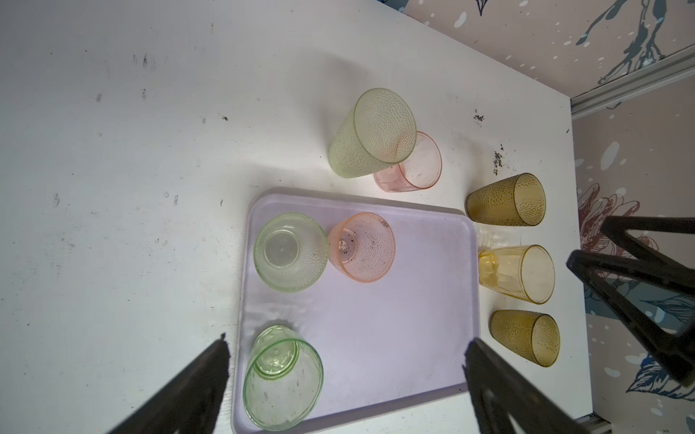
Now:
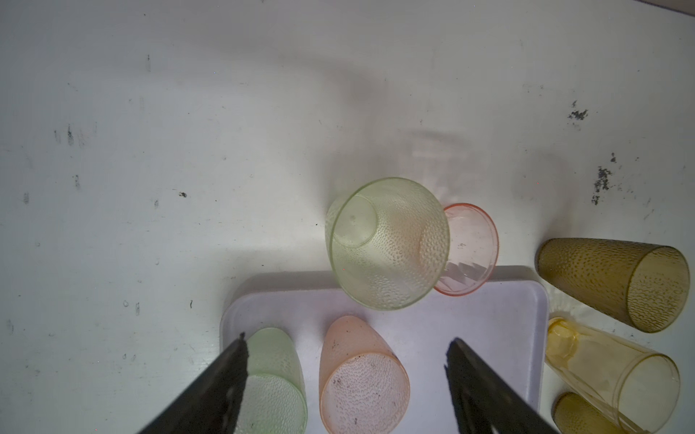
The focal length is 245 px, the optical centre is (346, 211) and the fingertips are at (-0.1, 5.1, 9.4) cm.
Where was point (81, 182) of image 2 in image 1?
[147, 94]
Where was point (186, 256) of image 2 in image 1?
[222, 164]
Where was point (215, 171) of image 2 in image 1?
[249, 106]
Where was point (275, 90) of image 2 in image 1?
[295, 62]
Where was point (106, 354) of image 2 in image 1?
[141, 237]
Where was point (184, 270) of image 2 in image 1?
[218, 174]
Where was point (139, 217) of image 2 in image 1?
[188, 129]
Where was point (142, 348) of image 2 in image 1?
[174, 235]
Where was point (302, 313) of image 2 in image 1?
[310, 218]
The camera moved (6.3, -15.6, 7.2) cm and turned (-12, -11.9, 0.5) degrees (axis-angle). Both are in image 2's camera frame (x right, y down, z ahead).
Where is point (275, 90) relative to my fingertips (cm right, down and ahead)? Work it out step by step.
In image 1: (295, 62)
Lens distortion: small, but non-square pixels can throw off triangulation
Depth by eye ≈ 23.6 cm
Right of the camera ≈ -6.8 cm
Down from the camera ≈ -10.9 cm
From the fingertips = (right, down, depth) − fingertips = (-6.8, -10.9, 23.6) − (-0.1, 5.1, 9.4) = (-6.7, -16.0, 14.2) cm
Would the fingertips close on that exact spot? no
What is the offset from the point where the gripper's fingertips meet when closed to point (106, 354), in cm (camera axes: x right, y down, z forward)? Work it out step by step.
In image 1: (141, 237)
Lens distortion: small
Corrected for the turn = (141, 237) rotated by (12, 11.9, -0.5) degrees = (216, 187)
Parallax in y = 187 − 354 = -167 px
Pixels from centre = 187 − 211 = -24 px
Depth = (focal length × move down − pixels from centre × move ahead) / parallax = (245 × (-15.6) − (-24) × 7.2) / (-167) = (-3822 − (-172.8)) / (-167) = -3649.2 / (-167) = 21.9 cm
Right of the camera ≈ -21.5 cm
Down from the camera ≈ 12.0 cm
From the fingertips = (right, down, depth) − fingertips = (-21.5, 12.0, 21.9) − (-0.1, 5.1, 9.4) = (-21.4, 6.9, 12.5) cm
Would the fingertips close on that exact spot? no
